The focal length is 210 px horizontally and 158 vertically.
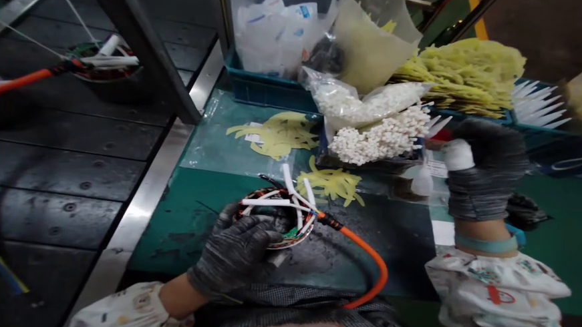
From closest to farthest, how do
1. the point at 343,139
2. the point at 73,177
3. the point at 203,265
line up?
the point at 203,265
the point at 343,139
the point at 73,177

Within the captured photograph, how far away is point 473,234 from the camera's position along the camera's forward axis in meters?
0.230

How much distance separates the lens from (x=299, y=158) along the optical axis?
0.429 meters

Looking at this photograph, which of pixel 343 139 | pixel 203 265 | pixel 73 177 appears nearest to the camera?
pixel 203 265

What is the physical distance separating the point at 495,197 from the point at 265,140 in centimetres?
36.6

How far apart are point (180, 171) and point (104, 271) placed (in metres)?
0.232

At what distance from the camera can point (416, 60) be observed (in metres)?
0.439

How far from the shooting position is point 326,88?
312mm

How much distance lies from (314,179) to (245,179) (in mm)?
130

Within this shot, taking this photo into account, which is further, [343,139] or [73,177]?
[73,177]

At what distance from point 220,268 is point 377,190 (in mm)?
333

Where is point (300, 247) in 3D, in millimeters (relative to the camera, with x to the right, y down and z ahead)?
(17, 188, 328)

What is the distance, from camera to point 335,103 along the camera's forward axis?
311mm

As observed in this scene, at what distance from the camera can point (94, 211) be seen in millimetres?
335

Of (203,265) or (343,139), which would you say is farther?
(343,139)

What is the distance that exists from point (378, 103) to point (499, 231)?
0.254 m

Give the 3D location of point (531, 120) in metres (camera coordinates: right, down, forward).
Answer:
(0.508, -0.116, 0.473)

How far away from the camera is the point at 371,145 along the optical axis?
1.029ft

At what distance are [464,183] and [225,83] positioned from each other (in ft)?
1.667

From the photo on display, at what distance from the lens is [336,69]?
0.407 m

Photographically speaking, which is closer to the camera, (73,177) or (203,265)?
(203,265)

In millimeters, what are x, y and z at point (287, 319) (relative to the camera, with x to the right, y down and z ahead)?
(-4, 294, 250)

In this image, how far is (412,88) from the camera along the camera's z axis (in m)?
0.326
